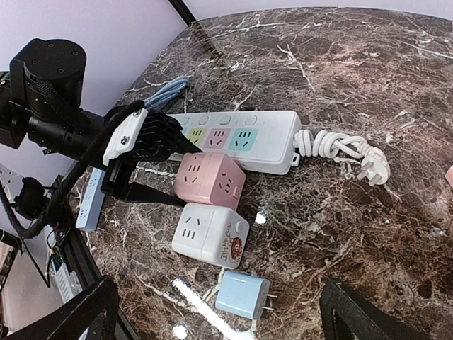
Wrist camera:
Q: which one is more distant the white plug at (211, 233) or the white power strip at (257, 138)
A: The white power strip is the farther one.
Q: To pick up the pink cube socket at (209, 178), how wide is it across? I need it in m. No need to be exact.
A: Best guess: 0.08 m.
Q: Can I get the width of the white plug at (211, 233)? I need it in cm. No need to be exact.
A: That'd be about 7 cm.
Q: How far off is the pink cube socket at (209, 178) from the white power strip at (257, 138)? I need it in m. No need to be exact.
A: My estimate is 0.08 m.
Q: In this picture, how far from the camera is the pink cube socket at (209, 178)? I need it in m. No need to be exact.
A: About 0.26 m from the camera.
